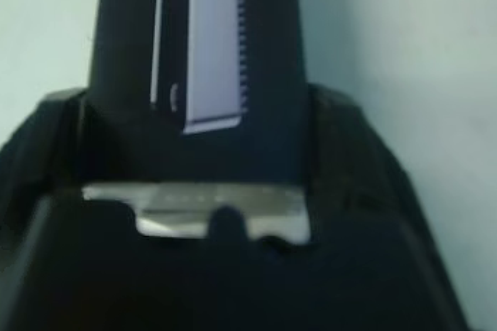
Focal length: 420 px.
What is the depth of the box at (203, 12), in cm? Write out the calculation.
Physical size ≈ 5.3 cm
Edges: (98, 11), (297, 13)
Apparent size = √((297 - 98)² + (13 - 11)²) = 199 px
Distance = focal length · physical size / apparent size = 420 · 5.3 / 199 = 11.2 cm
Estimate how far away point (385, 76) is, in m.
0.14
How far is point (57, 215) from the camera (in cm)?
5.7
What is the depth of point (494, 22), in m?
0.13
